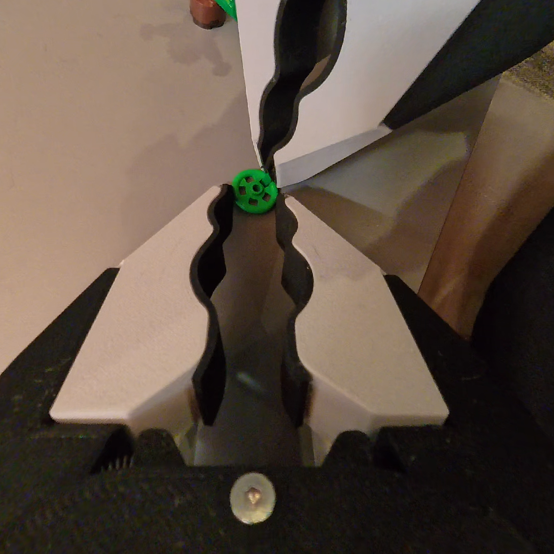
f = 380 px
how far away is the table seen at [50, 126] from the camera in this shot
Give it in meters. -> 0.137 m.
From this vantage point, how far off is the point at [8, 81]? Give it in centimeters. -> 13.5 cm.
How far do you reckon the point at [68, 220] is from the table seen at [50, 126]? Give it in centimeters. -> 3.8 cm.
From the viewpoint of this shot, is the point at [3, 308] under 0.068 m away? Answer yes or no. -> No.
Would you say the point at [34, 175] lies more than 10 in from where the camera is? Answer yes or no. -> No.
